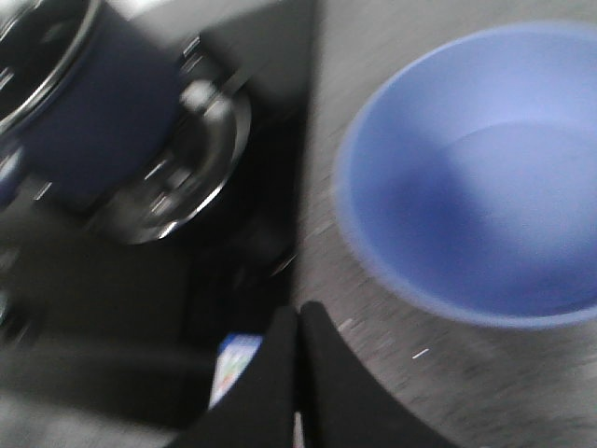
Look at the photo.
Relative to where the hand is now, is the lighter blue bowl at pixel (467, 165) left or right?
(A) left (B) right
B
Along the gripper's forward direction, how far do the fingertips have left to the lighter blue bowl at pixel (467, 165)?
(A) 43.1 centimeters (B) 16.4 centimeters (C) 69.8 centimeters (D) 26.6 centimeters
B
